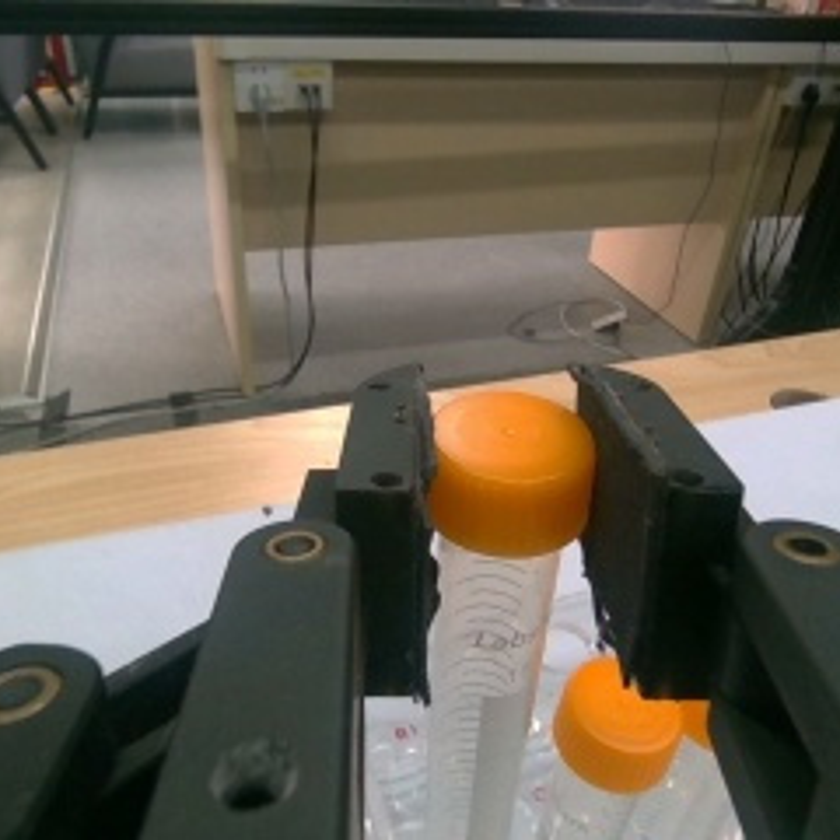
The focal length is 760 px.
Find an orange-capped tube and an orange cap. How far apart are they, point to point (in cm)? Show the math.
Orange-capped tube: at (512, 481), depth ~ 9.5 cm
Orange cap: at (617, 729), depth ~ 12.6 cm
Difference in the image plane ~ 4.9 cm
Depth difference = 12.6 - 9.5 = 3.1 cm
Total distance = sqrt(difference in the image plane**2 + depth difference**2) = sqrt(4.9**2 + 3.1**2) = 5.8 cm
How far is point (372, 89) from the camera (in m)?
1.388
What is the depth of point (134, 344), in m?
1.824
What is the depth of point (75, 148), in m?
3.186
